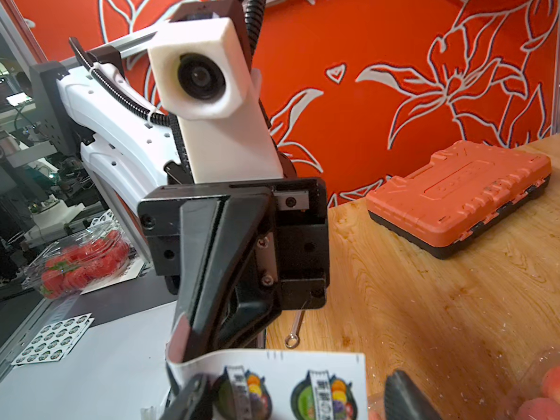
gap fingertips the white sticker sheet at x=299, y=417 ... 0.010 m
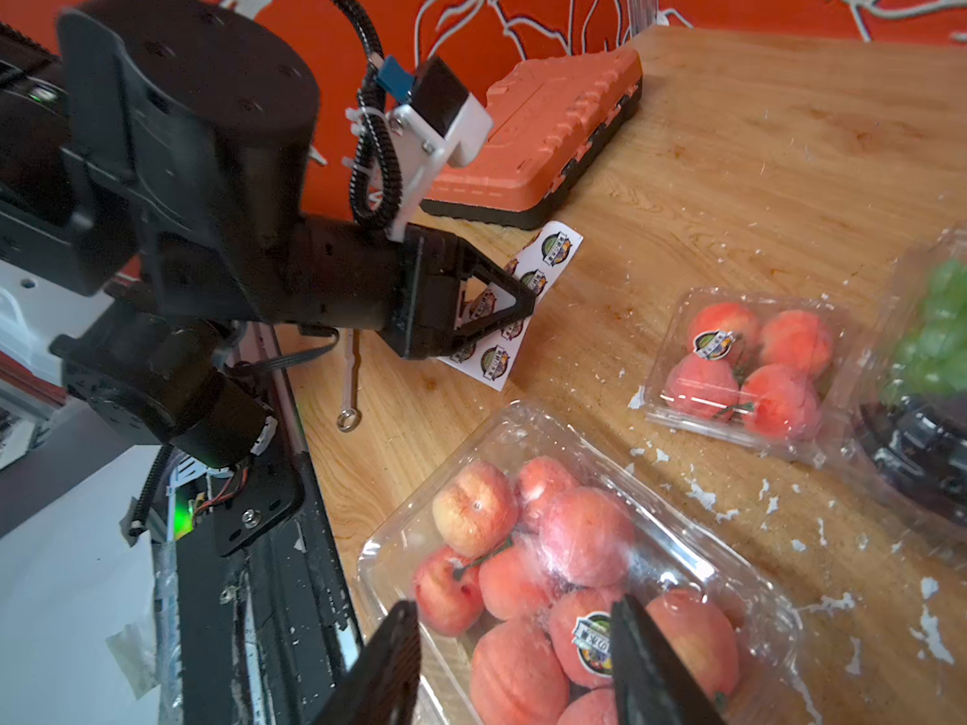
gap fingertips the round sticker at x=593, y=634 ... 0.098 m
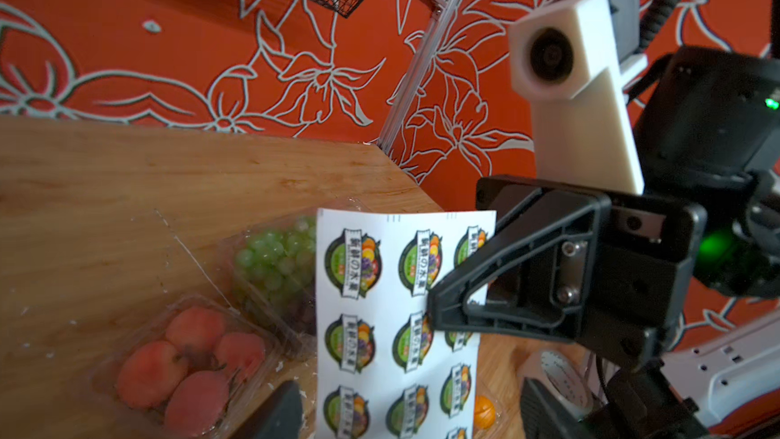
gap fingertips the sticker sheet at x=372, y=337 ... 0.025 m
